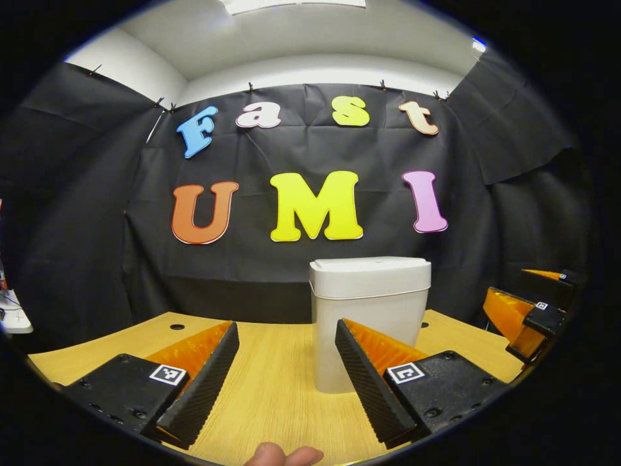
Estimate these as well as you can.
**Question:** the spot at (443, 346) further from lens than the spot at (146, 305)
**Answer:** no

**Question:** If you measured straight from the spot at (146, 305) to the spot at (279, 242) with a ruler, what would you get?
**Answer:** 0.671 metres

**Question:** does the spot at (226, 318) sit further than 0.27 metres away from the lens
**Answer:** yes

**Question:** What's the 3D distance the spot at (324, 233) to the spot at (443, 346)?
**Answer:** 0.576 metres

**Question:** Tell me the distance from the viewpoint to the spot at (324, 233).
**Answer:** 0.741 metres

**Question:** From where this photo was taken, how far away is the spot at (275, 285)?
**Answer:** 0.648 metres

**Question:** what depth is the spot at (279, 242) at
**Answer:** 0.715 metres

